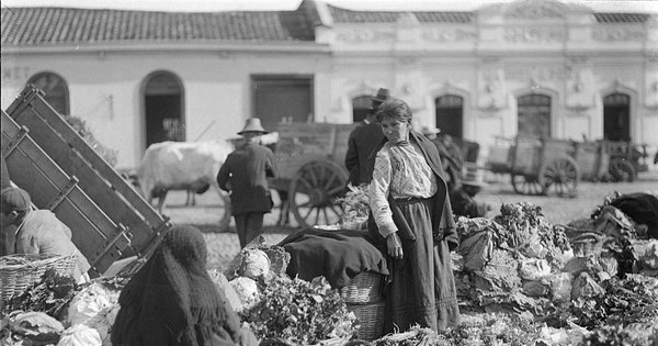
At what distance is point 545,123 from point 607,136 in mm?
1963

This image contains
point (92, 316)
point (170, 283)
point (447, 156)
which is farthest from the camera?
point (447, 156)

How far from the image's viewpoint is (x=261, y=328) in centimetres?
450

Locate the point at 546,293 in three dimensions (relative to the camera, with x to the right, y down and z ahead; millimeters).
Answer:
(1504, 833, 6051)

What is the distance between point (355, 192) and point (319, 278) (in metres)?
1.93

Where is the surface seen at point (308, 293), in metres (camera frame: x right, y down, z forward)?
(-0.11, 0.65, 4.71)

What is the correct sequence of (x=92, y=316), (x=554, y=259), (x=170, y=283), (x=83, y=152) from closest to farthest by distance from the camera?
(x=170, y=283), (x=92, y=316), (x=554, y=259), (x=83, y=152)

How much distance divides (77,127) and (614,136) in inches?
714

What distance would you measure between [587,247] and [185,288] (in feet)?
12.7

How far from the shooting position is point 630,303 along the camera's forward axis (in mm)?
5621

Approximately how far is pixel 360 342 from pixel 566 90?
69.5ft

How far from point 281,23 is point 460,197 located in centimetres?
1698

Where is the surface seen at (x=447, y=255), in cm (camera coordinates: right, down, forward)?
(75, 52, 551)

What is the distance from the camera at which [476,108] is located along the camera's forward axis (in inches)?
954

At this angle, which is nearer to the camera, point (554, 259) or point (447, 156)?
point (554, 259)

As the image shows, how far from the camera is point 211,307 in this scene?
148 inches

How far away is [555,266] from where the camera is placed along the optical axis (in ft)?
20.7

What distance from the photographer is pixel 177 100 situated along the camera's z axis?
2456 centimetres

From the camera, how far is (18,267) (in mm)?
5266

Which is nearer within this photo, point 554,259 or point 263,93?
point 554,259

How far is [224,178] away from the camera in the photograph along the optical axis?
360 inches

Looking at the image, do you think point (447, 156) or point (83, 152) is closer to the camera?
point (83, 152)

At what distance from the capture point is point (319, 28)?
945 inches
